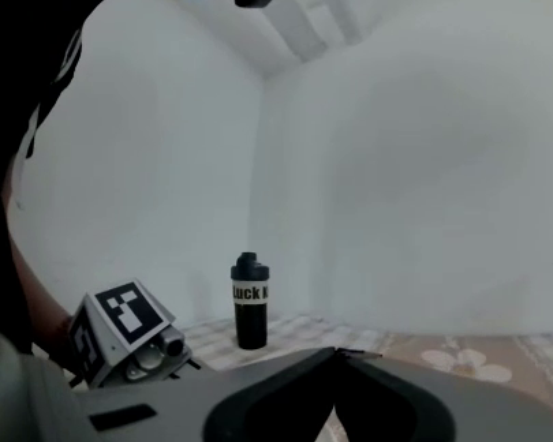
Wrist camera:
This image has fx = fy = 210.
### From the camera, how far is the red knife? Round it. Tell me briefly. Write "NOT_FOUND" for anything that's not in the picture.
NOT_FOUND

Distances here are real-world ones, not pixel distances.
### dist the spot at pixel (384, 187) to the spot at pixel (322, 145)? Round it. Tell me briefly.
Straight line: 0.28m.

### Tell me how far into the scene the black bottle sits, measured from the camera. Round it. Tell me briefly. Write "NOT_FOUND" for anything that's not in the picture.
Somewhere near 0.43m.

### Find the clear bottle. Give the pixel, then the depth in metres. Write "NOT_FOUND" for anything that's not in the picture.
NOT_FOUND

